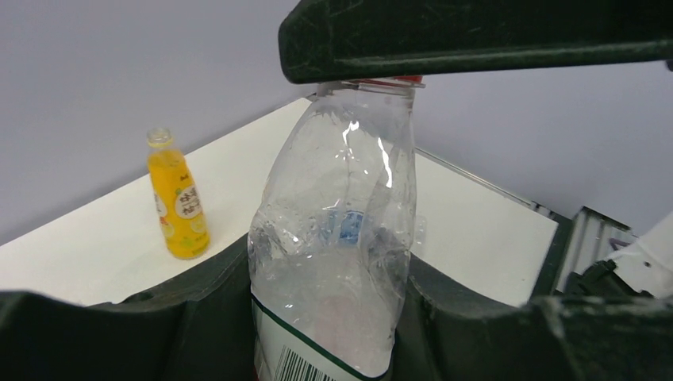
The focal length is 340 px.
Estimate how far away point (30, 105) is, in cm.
48.8
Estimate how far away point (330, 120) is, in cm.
8.9
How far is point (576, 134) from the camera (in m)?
0.666
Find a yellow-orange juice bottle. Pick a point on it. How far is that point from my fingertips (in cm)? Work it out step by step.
Where the fingertips would meet: pixel (322, 233), depth ≈ 14.9 cm
Yellow-orange juice bottle: pixel (176, 194), depth ≈ 47.3 cm
Forward = object depth − fingertip depth = 47.3 − 14.9 = 32.4 cm
Right of the fingertips ≈ -21.3 cm
Down from the fingertips ≈ -1.7 cm
Straight-line distance = √(forward² + right² + down²) = √(32.4² + (-21.3)² + (-1.7)²) = 38.8 cm
